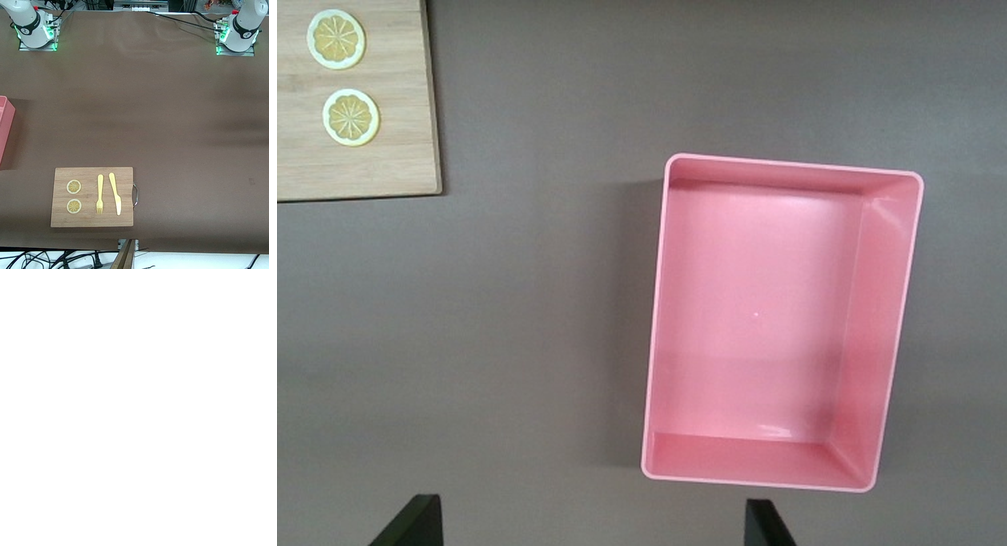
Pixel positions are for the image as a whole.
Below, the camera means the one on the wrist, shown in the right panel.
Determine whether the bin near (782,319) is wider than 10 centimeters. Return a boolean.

True

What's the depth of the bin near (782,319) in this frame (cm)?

59.3 centimeters from the camera.

